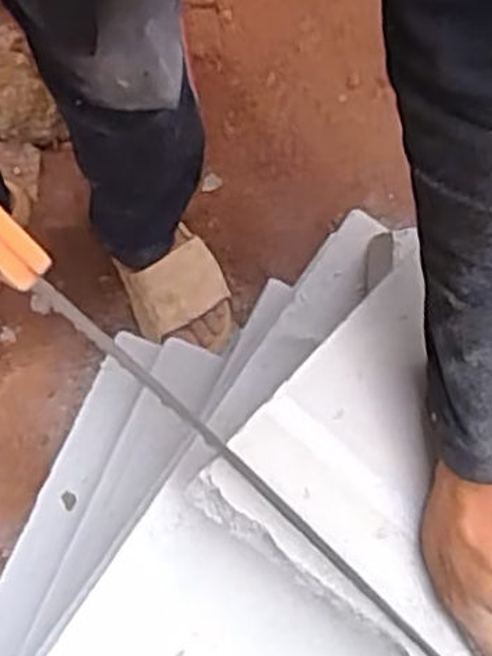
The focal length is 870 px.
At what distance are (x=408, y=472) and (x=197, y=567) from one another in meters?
0.192

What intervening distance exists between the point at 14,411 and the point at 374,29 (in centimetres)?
69.7

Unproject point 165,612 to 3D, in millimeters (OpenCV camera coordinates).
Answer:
(-55, 196, 589)

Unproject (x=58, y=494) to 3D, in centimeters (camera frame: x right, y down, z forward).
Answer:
(-19.7, 17.5, 90.6)

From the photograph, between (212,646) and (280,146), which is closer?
(212,646)

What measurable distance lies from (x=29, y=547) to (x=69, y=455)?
10.3 centimetres

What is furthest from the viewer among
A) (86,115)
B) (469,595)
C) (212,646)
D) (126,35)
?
(86,115)

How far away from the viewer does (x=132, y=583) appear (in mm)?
591

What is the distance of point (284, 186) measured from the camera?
1.185m

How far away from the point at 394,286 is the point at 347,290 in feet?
0.505

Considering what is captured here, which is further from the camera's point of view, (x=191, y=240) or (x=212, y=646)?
(x=191, y=240)

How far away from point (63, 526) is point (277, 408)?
48.5 centimetres

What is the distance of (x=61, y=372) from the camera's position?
3.826ft

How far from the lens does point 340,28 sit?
1179mm

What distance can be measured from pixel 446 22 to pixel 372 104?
0.859m

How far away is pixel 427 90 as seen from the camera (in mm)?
334

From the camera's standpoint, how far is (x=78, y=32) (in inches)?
26.11

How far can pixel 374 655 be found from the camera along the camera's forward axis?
58.6 cm

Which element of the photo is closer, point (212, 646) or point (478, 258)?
point (478, 258)

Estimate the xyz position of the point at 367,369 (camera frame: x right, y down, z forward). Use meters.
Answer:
(0.068, 0.023, 0.487)

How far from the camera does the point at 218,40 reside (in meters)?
1.215

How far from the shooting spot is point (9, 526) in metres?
1.126

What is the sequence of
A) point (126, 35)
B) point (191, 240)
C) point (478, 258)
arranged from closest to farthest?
point (478, 258) < point (126, 35) < point (191, 240)
